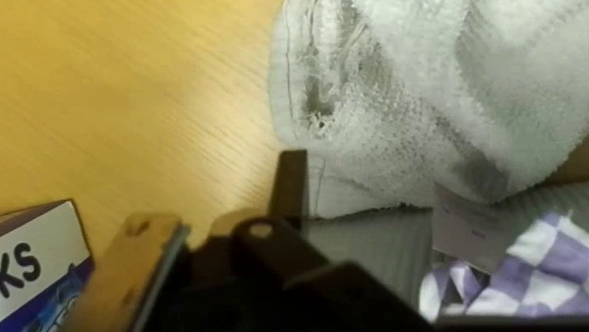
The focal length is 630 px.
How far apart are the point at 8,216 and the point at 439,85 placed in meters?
0.30

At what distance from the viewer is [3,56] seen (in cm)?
42.1

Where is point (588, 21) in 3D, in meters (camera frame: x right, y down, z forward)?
(0.141, -0.069, 0.286)

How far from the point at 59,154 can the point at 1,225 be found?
0.183 ft

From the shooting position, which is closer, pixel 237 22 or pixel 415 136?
pixel 415 136

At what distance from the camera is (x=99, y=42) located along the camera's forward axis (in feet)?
1.32

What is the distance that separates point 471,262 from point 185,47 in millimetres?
241

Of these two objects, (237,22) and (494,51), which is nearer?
(494,51)

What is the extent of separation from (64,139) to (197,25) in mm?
121

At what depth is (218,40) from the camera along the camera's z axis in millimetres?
382

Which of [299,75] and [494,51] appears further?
[299,75]

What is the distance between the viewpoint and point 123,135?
41.5 cm

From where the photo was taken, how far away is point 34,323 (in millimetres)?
376

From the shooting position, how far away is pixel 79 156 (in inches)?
16.78

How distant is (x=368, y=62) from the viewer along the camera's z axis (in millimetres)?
301

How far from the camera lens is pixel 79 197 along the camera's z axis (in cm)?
43.4

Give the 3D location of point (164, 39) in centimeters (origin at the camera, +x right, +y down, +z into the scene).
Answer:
(-8.0, -7.8, 39.1)

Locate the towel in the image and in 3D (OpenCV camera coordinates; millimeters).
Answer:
(399, 20), at (44, -62, 258)
